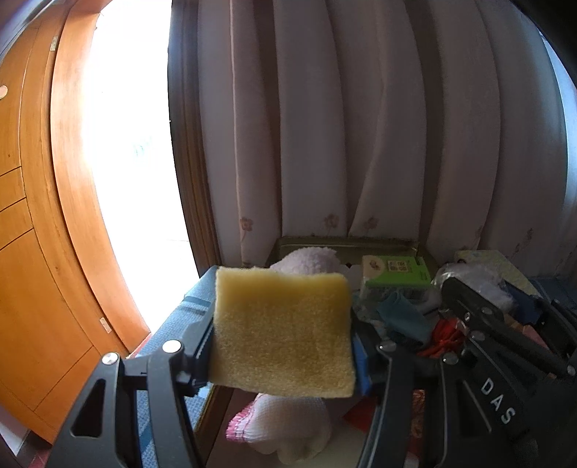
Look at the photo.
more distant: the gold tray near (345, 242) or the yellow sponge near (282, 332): The gold tray
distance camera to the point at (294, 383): 0.07 metres
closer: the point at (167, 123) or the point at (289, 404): The point at (289, 404)
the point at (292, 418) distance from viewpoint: 0.08 metres
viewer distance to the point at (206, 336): 0.08 metres
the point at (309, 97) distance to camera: 0.20 metres
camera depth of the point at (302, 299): 0.09 metres
